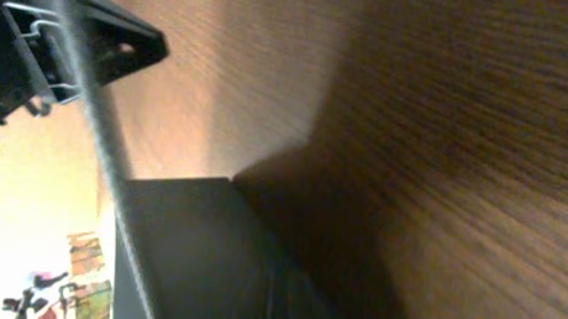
If I'm looking through this camera, how far away is the surface at (368, 4) in m? Tell me briefly.
Answer: Maybe 0.171 m.
how far away is the surface at (35, 73) from the camera in this shot
In m, please. Tell me briefly.
Answer: It's 0.224 m away.
Which one is more in the foreground, the surface at (69, 63) or the surface at (499, 62)? Tell me briefly.
Answer: That would be the surface at (499, 62).
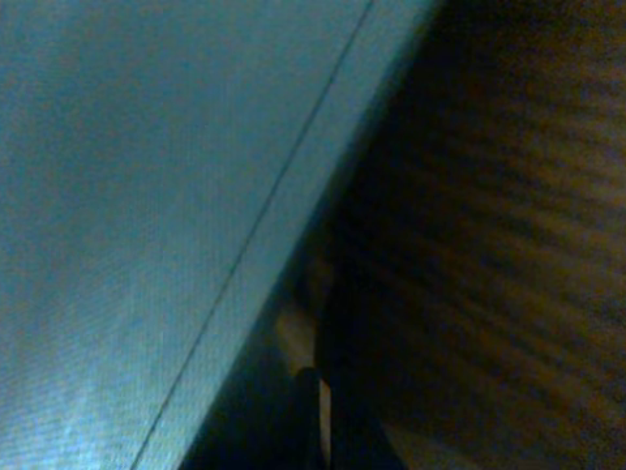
If I'm looking through this camera, how far away is the surface at (586, 358) in m? Tell me briefly.
Answer: Maybe 0.060 m.
how far away is the surface at (493, 255) from the camera in this shot
In m, please. Tell me briefly.
Answer: It's 0.068 m away.
Which one is more in the foreground, the surface at (571, 371) or the surface at (322, 313)? Tell me briefly.
Answer: That would be the surface at (571, 371).
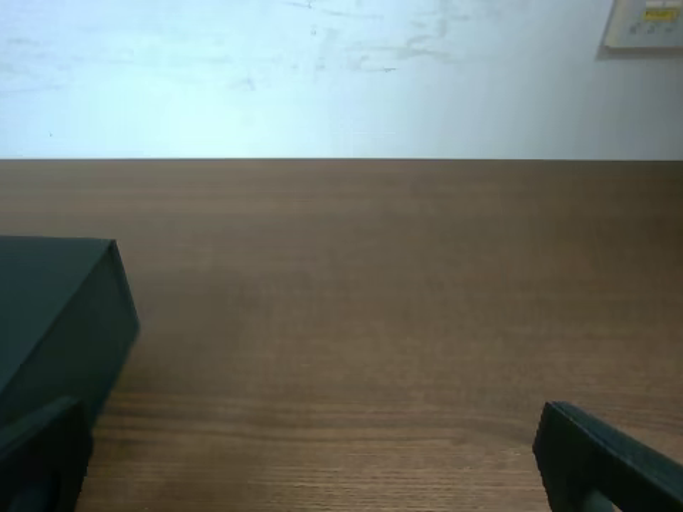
If I'm looking through this camera, how far away is the surface at (246, 303) in m? Tell me briefly.
Answer: Maybe 0.371 m.
how far away is the surface at (353, 306) from the camera in this shot
In m, please. Tell me briefly.
Answer: It's 0.374 m away.
Which one is more in the foreground, the surface at (131, 364) or the surface at (83, 130)? Tell me briefly.
Answer: That would be the surface at (131, 364).
